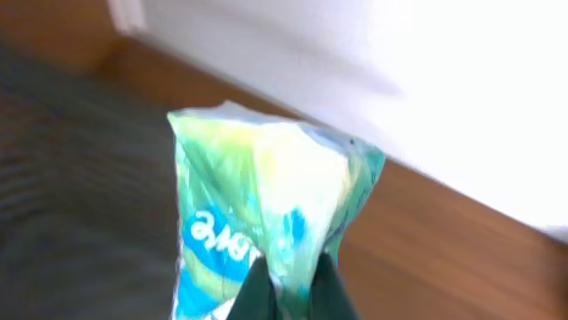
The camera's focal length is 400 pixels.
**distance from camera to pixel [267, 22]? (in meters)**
0.540 meters

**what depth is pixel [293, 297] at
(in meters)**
0.075 meters

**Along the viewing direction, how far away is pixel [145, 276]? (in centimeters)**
38.3 centimeters

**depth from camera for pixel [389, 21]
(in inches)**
17.5 inches

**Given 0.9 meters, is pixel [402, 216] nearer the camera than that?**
yes

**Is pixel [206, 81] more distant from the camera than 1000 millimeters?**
no

